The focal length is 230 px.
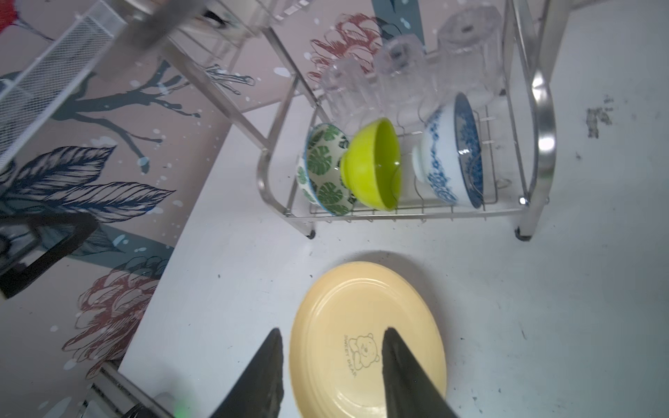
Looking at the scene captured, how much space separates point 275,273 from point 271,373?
0.374 m

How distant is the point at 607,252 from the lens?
9.65 inches

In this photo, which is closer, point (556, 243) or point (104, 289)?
point (556, 243)

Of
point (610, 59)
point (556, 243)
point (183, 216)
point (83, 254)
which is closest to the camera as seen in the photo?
point (556, 243)

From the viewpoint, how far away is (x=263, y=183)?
0.332 meters

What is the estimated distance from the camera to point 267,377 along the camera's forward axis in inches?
2.81

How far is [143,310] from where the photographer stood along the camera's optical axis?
61.7cm

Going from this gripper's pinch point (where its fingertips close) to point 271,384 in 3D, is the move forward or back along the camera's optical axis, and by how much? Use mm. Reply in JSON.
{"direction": "back", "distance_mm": 18}

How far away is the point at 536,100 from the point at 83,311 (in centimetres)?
85.3

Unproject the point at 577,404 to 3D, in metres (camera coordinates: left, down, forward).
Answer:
(-0.221, 0.168, 0.212)

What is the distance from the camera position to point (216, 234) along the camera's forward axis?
56.7 centimetres

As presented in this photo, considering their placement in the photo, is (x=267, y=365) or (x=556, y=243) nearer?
(x=267, y=365)

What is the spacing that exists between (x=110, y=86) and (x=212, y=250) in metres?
0.446

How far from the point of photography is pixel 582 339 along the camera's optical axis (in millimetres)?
227

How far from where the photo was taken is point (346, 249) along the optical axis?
0.386 metres

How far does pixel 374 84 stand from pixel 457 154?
0.661 feet

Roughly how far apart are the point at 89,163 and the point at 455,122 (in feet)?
2.426

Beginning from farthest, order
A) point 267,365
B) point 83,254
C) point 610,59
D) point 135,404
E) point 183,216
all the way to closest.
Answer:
1. point 183,216
2. point 83,254
3. point 135,404
4. point 610,59
5. point 267,365

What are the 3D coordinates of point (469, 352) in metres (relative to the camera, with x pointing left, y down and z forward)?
(-0.151, 0.152, 0.260)

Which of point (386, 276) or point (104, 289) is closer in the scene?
point (386, 276)

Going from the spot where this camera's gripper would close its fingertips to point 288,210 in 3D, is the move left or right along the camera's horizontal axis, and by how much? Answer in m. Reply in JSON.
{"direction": "left", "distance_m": 0.069}

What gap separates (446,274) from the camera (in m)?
0.304

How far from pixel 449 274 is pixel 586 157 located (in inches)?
8.40

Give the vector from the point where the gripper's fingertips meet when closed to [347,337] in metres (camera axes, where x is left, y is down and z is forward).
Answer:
(-0.019, 0.108, 0.209)

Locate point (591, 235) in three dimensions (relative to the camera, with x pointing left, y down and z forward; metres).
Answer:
(-0.283, 0.030, 0.257)

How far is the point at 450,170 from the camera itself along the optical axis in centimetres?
22.0

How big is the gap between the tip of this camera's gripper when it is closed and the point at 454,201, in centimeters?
20.0
